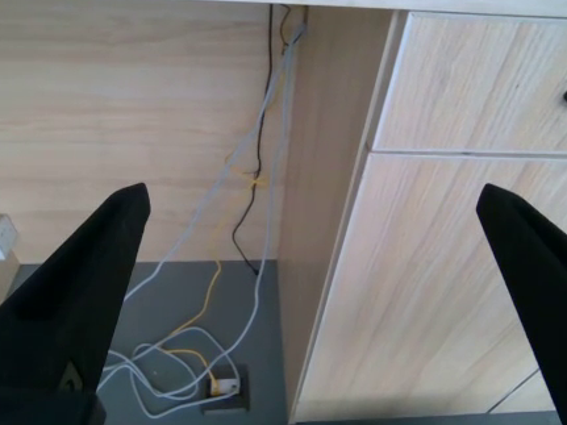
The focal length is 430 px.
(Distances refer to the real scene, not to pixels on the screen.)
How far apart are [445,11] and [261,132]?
0.705 m

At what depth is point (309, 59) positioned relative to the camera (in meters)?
0.708

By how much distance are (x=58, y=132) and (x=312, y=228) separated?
659mm

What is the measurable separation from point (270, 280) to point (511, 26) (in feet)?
3.430

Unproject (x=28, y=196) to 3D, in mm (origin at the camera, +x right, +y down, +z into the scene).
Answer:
(-637, -38, 1117)

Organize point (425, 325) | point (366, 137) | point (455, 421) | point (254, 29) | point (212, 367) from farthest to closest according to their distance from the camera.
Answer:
point (212, 367) → point (455, 421) → point (254, 29) → point (425, 325) → point (366, 137)

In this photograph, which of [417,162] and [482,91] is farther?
[417,162]

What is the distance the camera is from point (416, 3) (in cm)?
31.4

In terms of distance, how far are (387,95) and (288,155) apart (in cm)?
60.5

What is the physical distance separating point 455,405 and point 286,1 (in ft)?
3.036

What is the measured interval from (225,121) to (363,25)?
61.6 centimetres

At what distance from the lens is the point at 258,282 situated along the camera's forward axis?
1.290 m

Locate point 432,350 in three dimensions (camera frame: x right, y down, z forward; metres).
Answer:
(0.255, 0.235, 0.738)

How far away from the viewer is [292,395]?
0.897m

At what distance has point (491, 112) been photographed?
0.391 meters

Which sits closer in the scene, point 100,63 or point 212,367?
point 100,63

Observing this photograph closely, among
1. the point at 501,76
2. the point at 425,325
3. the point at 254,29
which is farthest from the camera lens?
the point at 254,29

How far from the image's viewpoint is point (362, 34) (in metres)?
0.411

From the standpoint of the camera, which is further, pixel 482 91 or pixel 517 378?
pixel 517 378

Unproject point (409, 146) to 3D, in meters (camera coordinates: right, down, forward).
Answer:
(0.121, -0.061, 0.414)

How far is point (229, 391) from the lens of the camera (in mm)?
1095

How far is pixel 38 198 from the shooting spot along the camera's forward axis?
112.3cm

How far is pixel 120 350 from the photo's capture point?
1157 millimetres
